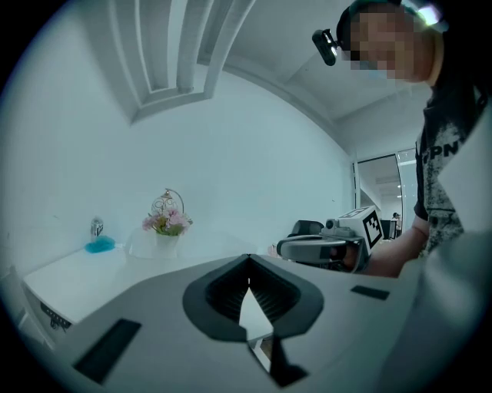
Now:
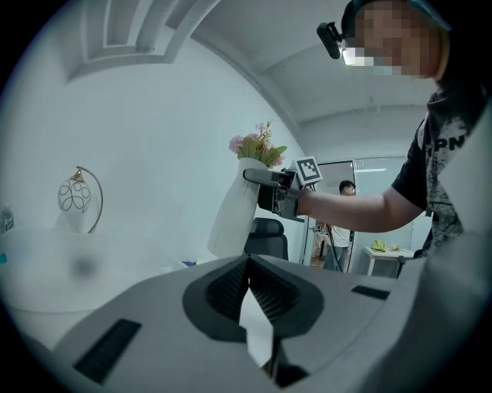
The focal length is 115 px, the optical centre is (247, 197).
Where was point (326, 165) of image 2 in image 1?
[370, 161]
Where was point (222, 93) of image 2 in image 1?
[258, 114]
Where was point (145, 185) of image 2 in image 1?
[212, 197]
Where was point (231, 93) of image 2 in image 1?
[264, 112]
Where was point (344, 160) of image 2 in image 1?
[387, 154]
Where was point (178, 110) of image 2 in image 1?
[228, 138]
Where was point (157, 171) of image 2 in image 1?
[220, 187]
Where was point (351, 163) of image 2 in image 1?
[394, 156]
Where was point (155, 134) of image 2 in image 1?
[215, 160]
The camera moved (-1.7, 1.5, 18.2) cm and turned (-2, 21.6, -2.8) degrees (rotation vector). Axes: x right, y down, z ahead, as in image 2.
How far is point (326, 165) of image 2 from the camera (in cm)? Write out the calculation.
Same point in image 1: (370, 161)
Lens distortion: too large to triangulate
Estimated depth ≈ 215.2 cm
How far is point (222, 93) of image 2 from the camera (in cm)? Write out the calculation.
Same point in image 1: (258, 114)
Lens distortion: too large to triangulate
Estimated depth ≈ 75.7 cm
